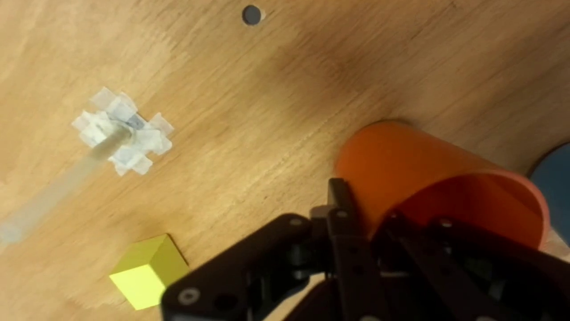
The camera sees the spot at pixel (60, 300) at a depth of 0.250 m.
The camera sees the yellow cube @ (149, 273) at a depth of 0.204 m.
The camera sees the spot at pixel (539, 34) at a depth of 0.175 m.
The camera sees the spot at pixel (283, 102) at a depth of 0.186 m.
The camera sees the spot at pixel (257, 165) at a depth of 0.204 m.
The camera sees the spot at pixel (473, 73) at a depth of 0.183 m.
